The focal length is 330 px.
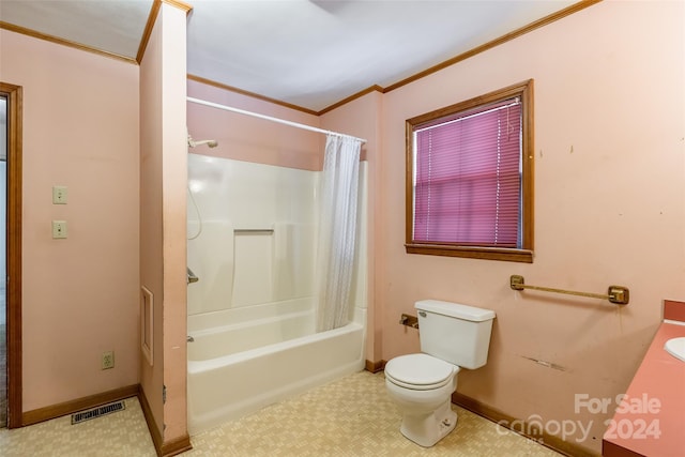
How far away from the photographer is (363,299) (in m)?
2.68

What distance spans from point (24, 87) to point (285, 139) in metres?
1.69

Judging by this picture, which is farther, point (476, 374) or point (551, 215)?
point (476, 374)

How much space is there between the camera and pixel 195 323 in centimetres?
243

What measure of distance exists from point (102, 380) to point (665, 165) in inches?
129

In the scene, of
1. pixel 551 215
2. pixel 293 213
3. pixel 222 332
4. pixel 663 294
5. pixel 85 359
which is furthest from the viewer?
pixel 293 213

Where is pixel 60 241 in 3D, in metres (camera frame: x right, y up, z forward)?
(-1.70, -0.08, 1.99)

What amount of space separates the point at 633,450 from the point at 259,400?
193cm

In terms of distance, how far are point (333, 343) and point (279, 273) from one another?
0.79m

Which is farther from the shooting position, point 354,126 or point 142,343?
point 354,126

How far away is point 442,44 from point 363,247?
4.99 feet

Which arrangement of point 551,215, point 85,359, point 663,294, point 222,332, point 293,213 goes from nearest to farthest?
point 663,294 < point 551,215 < point 85,359 < point 222,332 < point 293,213

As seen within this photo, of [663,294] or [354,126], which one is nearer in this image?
[663,294]

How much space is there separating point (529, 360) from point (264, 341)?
1.90m

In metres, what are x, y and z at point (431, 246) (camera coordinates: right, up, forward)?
(0.62, -0.13, 2.30)

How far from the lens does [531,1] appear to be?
164 centimetres

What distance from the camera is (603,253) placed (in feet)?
5.24

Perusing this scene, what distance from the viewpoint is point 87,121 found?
2.07m

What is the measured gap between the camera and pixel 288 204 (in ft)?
9.64

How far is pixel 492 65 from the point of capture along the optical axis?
1997 millimetres

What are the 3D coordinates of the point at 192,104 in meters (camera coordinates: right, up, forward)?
(-1.14, 0.94, 2.50)

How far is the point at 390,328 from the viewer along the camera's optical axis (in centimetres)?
263

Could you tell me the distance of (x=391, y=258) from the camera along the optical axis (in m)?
2.62
